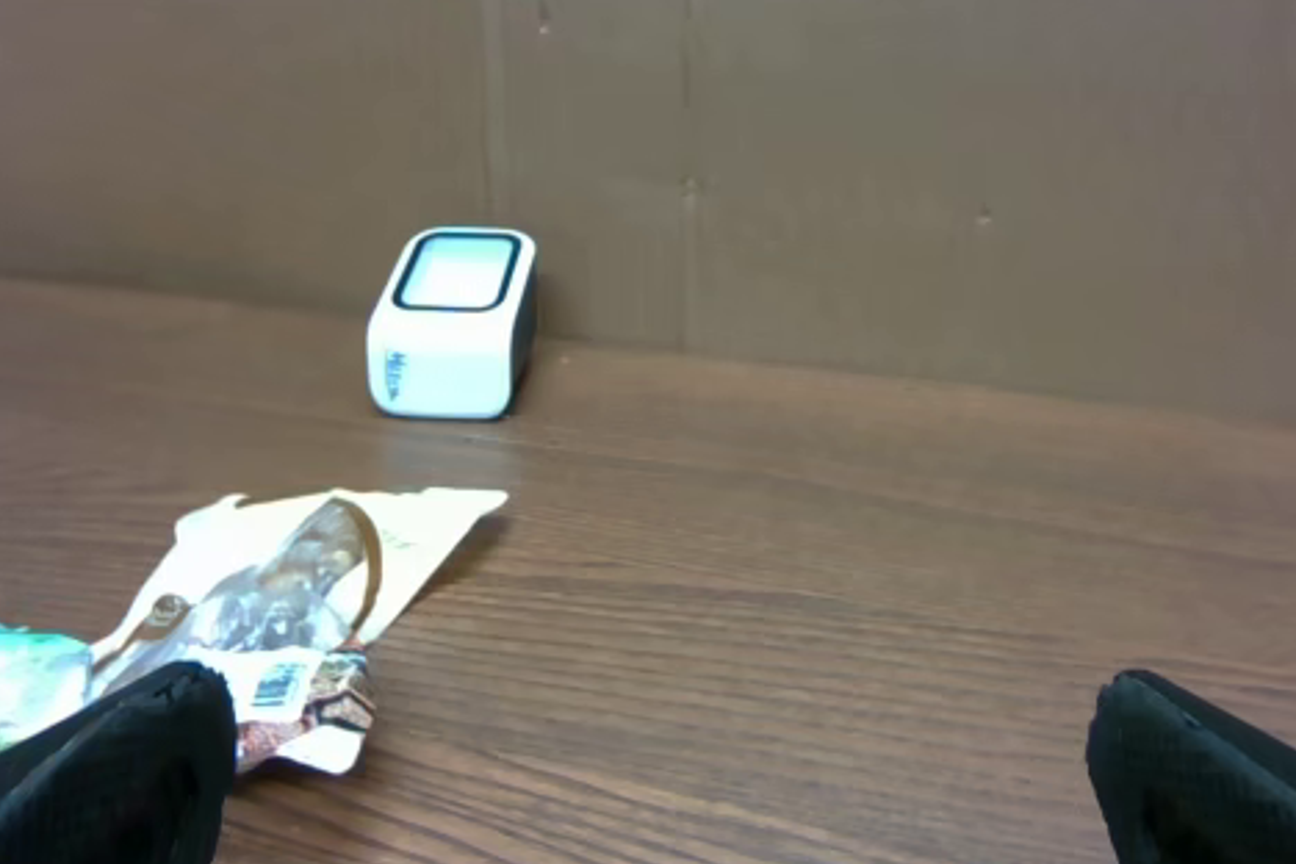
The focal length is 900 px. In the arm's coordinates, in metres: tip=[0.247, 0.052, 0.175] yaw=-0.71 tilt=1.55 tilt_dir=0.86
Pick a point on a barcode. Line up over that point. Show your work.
Barcode: at (278, 679)
Spot straight below the gripper: below the picture
Offset right in the picture ≈ -0.132 m
Offset up in the picture ≈ 0.160 m
Picture right, in the arm's axes = (cos(yaw), sin(yaw)) = (cos(-0.71), sin(-0.71)) = (0.758, -0.652)
Picture up, in the arm's axes = (-sin(yaw), cos(yaw)) = (0.652, 0.758)
Move = offset right × picture right + offset up × picture up = -0.132 × (0.758, -0.652) + 0.160 × (0.652, 0.758) = (0.004, 0.207) m
Target = tip + move = (0.247, 0.052) + (0.004, 0.207) = (0.251, 0.259) m
Distance to move = √(0.004² + 0.207²) = 0.207 m
Lined up before moving (within 0.02 m)? 0.207 ≥ 0.02, so no
